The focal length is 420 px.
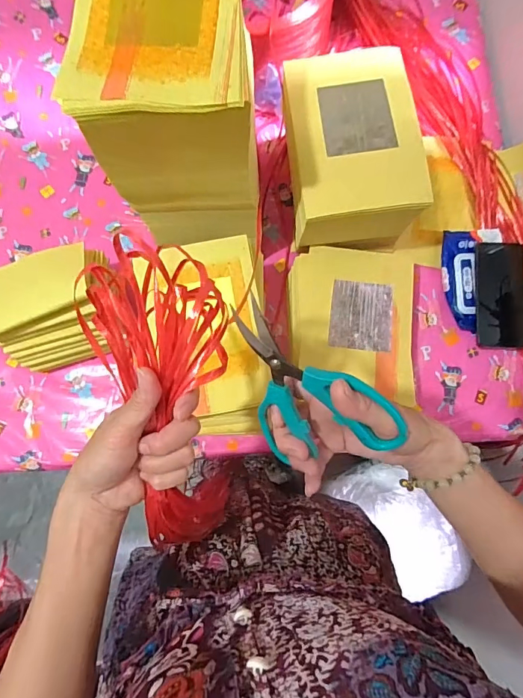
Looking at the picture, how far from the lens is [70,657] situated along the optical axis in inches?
12.04

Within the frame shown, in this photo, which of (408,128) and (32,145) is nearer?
(408,128)

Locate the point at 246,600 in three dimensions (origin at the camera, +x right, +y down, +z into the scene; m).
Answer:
(-0.012, 0.191, 0.318)

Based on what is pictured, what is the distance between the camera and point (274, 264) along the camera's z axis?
698 millimetres

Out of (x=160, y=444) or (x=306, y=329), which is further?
(x=306, y=329)

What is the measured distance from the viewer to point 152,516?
1.120 ft

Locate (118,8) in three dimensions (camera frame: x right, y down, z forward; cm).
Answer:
(-13.6, -32.4, 39.8)

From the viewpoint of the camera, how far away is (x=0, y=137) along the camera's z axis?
0.72 metres

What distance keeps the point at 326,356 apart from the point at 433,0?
727 mm

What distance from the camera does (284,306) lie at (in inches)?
26.88

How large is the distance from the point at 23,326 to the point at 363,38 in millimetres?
763

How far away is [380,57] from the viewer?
55.5 centimetres

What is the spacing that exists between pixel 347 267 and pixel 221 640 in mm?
501

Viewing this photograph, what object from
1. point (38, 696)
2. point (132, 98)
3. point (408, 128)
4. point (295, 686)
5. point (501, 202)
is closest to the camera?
point (295, 686)

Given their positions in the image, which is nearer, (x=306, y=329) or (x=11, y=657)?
(x=11, y=657)

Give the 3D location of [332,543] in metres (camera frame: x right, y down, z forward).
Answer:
(0.078, 0.213, 0.458)

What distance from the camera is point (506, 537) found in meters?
0.34

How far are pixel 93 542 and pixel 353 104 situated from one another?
22.68 inches

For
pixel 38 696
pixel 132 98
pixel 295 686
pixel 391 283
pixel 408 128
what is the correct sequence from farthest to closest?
pixel 391 283
pixel 408 128
pixel 132 98
pixel 38 696
pixel 295 686

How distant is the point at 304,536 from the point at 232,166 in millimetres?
420

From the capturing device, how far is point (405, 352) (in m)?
0.61

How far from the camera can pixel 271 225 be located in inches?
28.05

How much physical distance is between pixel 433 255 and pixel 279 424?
19.44 inches
